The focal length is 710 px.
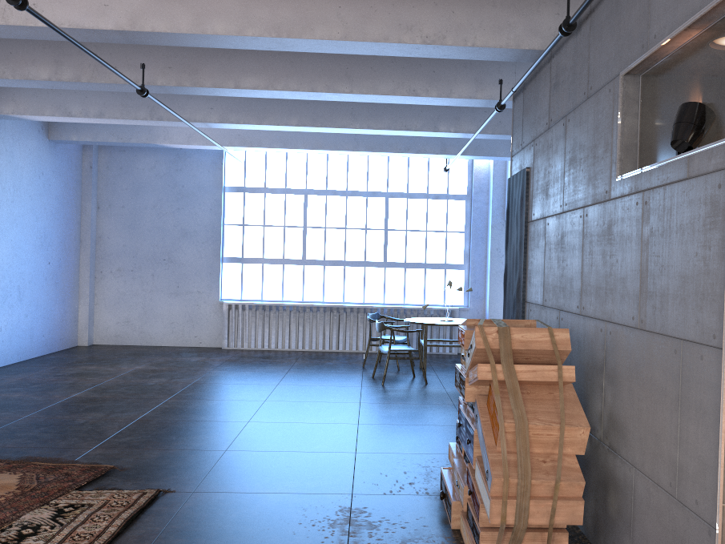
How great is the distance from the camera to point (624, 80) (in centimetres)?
385

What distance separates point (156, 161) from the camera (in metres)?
13.3

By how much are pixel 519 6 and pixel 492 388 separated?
3587 mm

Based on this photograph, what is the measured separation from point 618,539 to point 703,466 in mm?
1123

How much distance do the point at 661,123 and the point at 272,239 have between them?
10.4 metres

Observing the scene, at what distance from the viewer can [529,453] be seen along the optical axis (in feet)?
11.8

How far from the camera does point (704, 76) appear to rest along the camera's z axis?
3077 millimetres

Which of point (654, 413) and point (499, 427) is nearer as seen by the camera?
point (654, 413)

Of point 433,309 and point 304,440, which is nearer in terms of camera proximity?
point 304,440

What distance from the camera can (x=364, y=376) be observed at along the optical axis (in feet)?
33.5

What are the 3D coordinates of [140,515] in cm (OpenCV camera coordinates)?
(-139, 153, 455)

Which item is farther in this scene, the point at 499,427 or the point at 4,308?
the point at 4,308

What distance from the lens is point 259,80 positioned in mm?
7747

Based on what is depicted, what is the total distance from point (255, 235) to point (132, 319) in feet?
8.90

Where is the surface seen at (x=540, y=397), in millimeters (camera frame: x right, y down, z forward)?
(953, 674, 3744)

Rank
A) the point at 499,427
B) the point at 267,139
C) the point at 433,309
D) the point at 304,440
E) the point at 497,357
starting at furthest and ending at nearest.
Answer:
the point at 433,309 > the point at 267,139 > the point at 304,440 > the point at 497,357 > the point at 499,427

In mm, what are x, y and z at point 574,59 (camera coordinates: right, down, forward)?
(1459, -1462, 4802)

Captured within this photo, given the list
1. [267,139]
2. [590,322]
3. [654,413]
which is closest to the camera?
[654,413]

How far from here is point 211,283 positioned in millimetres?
13343

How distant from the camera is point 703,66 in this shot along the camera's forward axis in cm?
309

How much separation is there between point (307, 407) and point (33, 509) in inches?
146

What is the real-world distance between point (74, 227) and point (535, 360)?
1088 centimetres

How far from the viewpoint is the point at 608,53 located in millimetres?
4089
